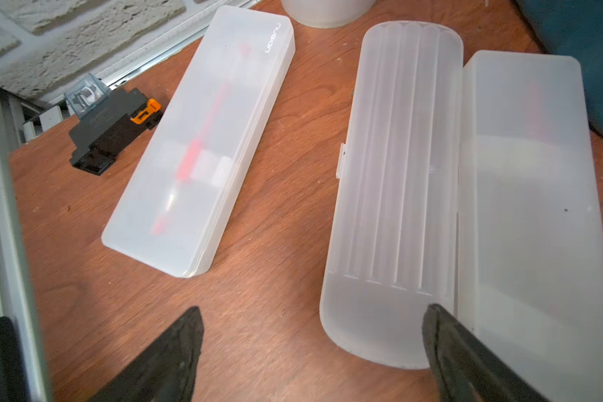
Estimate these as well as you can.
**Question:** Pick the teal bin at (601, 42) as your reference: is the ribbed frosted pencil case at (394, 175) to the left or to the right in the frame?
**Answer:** left

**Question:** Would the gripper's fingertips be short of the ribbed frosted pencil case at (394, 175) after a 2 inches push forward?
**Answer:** yes

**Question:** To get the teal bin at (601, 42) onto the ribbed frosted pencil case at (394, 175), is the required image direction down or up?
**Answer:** down

